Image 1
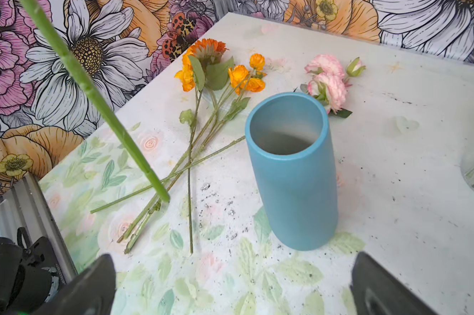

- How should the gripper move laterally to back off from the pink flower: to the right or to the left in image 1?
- left
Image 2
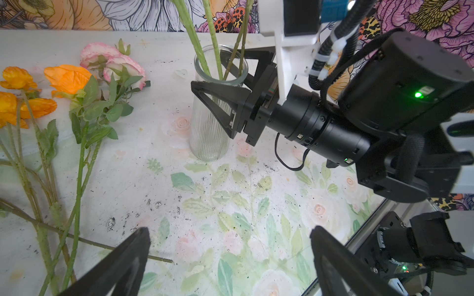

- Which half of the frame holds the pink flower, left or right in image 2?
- left
